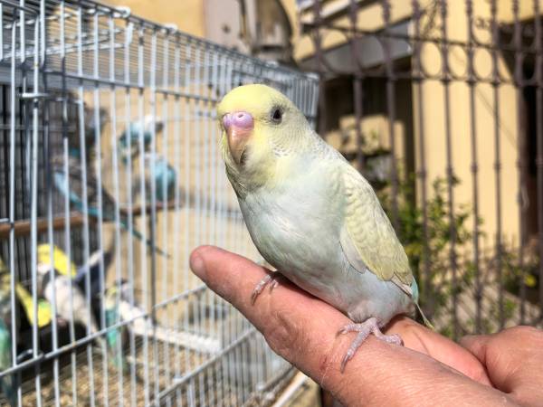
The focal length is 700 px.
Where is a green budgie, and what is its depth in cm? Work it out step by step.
Pixel: (312, 212)
Edges: (228, 93), (399, 343)
Apparent span = √((399 − 228)² + (343 − 93)²) = 303 px
Physical span ≈ 12.3 cm
Depth = focal length × physical span / apparent span = 700 × 12.3 / 303 = 28.4 cm
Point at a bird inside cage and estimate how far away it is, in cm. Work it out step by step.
Pixel: (79, 294)
Edges: (42, 244), (124, 366)
Apparent span = √((124 − 42)² + (366 − 244)²) = 147 px
Physical span ≈ 10.2 cm
Depth = focal length × physical span / apparent span = 700 × 10.2 / 147 = 48.6 cm
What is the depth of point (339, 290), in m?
0.30
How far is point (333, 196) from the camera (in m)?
0.29
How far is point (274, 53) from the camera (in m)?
0.61
